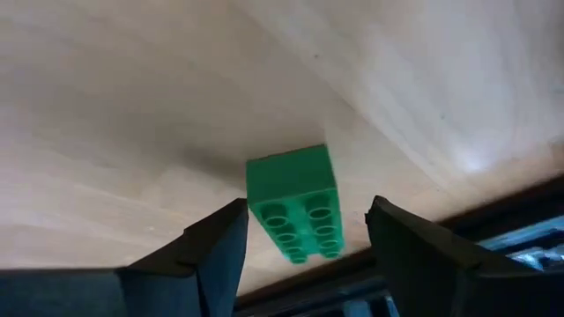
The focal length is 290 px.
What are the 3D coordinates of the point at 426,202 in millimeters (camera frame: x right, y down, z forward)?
(75, 22, 149)

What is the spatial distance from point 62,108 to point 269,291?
225 mm

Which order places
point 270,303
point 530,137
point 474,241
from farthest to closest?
point 270,303
point 474,241
point 530,137

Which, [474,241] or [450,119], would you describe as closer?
[450,119]

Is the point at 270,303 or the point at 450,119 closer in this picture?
the point at 450,119

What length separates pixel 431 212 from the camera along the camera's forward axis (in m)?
0.160

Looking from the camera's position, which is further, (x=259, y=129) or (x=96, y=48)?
(x=259, y=129)

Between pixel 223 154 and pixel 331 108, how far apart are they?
0.136 ft

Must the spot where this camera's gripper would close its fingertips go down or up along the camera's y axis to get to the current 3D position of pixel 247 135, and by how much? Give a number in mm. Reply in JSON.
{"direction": "up", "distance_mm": 27}

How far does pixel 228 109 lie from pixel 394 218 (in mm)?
60

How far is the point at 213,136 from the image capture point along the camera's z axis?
0.095 metres

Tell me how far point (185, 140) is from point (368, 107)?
0.198 ft

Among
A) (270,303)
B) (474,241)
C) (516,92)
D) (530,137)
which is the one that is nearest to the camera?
(516,92)

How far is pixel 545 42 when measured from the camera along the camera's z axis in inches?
3.03

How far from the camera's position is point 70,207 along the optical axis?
12.1 cm

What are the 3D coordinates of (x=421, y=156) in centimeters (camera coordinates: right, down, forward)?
(5.6, -0.2, 11.4)

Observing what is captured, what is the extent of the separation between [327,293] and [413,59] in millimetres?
194

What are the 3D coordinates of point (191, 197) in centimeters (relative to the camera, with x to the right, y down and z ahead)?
(-4.0, 1.6, 12.4)

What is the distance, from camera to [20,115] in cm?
8.0

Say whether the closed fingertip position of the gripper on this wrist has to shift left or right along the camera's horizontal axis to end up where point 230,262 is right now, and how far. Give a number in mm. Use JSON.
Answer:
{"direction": "left", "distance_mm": 25}

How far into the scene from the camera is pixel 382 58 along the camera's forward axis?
76 mm

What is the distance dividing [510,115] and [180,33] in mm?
110

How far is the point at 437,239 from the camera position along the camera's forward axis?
2.86 inches

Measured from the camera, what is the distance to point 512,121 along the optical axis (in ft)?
0.336

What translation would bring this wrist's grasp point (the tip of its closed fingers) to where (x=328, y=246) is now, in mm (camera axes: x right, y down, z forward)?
(10, 21, 21)

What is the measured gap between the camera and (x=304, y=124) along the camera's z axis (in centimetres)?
9.4

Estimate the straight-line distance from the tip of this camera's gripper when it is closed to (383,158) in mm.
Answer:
35
